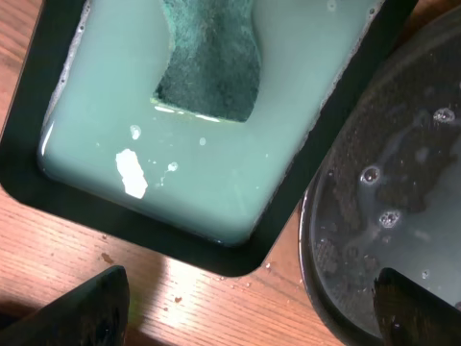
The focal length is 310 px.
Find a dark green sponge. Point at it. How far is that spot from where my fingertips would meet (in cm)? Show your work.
Where the fingertips would meet: pixel (248, 283), depth: about 9.5 cm
Dark green sponge: pixel (207, 86), depth: about 19.8 cm
Ahead = object depth - fingertip depth = 19.8 - 9.5 = 10.3 cm
Right of the fingertips: about -2.7 cm
Down from the fingertips: about -8.8 cm
Distance = sqrt(ahead^2 + right^2 + down^2) = sqrt(10.3^2 + (-2.7)^2 + (-8.8)^2) = 13.8 cm
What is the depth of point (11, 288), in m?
0.262
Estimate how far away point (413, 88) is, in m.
0.243
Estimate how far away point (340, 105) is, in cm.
23.5
